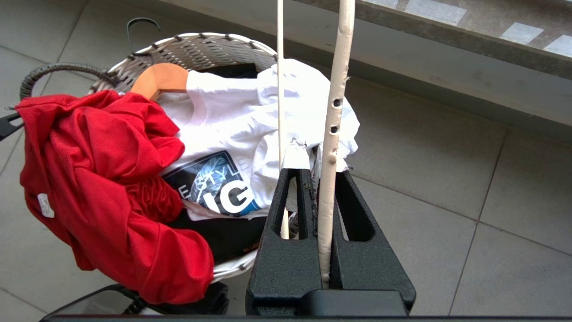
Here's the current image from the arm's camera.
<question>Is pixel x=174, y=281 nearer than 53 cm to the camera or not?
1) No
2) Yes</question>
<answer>2)</answer>
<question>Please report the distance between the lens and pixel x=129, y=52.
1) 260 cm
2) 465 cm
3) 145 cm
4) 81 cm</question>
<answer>4)</answer>
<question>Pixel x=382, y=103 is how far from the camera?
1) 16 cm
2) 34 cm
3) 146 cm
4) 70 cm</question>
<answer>4)</answer>
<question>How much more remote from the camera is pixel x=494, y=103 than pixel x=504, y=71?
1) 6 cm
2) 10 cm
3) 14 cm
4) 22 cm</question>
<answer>2)</answer>
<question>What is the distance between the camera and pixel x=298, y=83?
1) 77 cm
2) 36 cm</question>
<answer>2)</answer>
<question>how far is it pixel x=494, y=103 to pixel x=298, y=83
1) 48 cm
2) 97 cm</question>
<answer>1)</answer>
